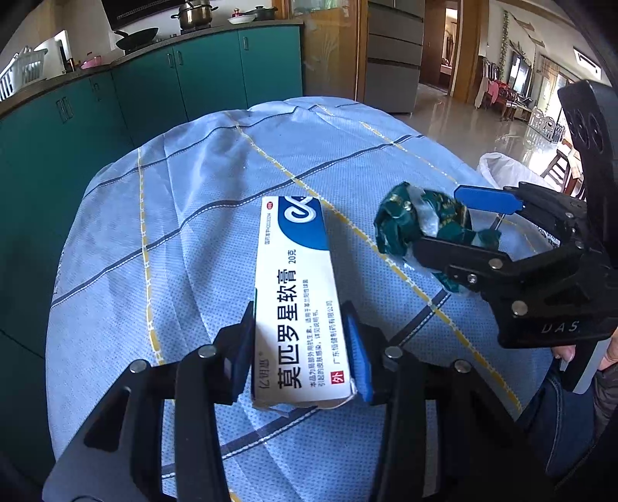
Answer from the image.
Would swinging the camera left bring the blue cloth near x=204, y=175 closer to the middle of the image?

Yes.

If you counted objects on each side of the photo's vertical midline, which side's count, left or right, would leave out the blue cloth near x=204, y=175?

Right.

